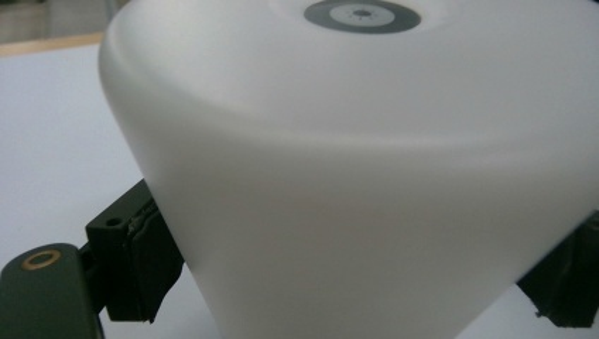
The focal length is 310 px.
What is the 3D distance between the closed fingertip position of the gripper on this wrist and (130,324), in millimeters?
109

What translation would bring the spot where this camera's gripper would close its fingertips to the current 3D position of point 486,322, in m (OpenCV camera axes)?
(0.077, 0.069, 0.030)

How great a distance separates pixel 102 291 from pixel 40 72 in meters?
0.312

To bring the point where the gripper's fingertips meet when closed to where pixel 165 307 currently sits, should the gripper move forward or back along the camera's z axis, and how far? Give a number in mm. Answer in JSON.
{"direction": "forward", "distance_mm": 28}

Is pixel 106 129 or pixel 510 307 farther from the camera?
pixel 106 129

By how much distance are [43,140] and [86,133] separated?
28 mm

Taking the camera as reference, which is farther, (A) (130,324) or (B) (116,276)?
(A) (130,324)

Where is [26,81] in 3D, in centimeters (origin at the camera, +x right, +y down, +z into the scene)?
(-24.3, -7.9, 27.1)

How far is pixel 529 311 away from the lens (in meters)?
0.145

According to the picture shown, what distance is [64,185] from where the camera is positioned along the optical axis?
7.39 inches

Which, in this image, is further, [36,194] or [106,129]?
[106,129]

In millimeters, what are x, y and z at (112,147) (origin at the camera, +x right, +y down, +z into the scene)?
(-132, -16, 214)

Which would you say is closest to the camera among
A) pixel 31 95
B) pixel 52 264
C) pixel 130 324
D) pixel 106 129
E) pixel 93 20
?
pixel 52 264

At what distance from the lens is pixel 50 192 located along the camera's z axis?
18.4cm

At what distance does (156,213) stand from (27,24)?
9.437 feet

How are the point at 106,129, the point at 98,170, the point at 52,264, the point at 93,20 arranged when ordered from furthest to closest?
the point at 93,20, the point at 106,129, the point at 98,170, the point at 52,264

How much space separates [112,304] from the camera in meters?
0.072

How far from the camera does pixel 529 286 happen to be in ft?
0.260

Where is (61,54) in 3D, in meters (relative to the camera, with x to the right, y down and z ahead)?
(-0.243, -0.118, 0.310)

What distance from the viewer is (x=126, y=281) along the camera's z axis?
0.229ft

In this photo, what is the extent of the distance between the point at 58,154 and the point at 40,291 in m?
0.195

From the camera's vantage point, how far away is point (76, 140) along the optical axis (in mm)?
218

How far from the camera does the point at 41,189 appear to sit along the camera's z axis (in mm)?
184

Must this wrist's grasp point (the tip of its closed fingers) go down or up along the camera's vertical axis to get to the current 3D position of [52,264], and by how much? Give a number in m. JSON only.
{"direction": "down", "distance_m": 0.017}

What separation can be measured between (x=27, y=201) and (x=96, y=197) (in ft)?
0.125

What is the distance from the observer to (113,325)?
0.407ft
